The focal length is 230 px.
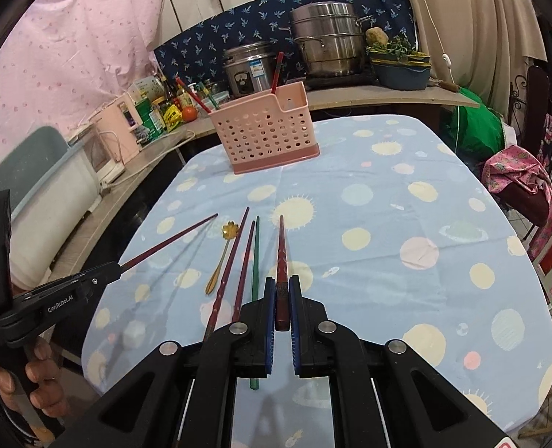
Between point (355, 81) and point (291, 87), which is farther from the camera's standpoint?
point (355, 81)

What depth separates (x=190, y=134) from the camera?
2.381 ft

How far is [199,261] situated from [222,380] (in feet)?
0.922

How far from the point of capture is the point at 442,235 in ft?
0.716

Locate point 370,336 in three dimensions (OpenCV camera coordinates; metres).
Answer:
(0.086, 0.102, 0.175)

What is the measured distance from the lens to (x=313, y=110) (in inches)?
24.70

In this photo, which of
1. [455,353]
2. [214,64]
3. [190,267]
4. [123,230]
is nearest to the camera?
[455,353]

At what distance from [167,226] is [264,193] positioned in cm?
20.1

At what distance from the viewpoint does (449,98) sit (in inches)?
19.68

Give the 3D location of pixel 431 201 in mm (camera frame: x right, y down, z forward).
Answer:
(215, -32, 259)

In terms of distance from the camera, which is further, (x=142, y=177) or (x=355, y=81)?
(x=355, y=81)

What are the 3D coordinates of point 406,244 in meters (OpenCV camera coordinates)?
(0.150, 0.024, 0.228)

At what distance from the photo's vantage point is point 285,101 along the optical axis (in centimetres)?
40.6

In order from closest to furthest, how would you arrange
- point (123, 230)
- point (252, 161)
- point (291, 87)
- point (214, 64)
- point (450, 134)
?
point (291, 87), point (252, 161), point (123, 230), point (450, 134), point (214, 64)

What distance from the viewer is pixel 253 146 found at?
42.3 cm

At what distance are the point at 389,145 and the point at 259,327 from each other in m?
0.434

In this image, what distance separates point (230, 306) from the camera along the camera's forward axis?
0.801ft

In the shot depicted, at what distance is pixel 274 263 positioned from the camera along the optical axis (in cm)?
27.2

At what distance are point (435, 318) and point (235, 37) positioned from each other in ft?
4.430

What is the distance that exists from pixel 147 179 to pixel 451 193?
812 millimetres

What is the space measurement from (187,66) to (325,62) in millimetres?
852

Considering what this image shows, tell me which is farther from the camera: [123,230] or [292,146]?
[123,230]

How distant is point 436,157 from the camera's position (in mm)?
327
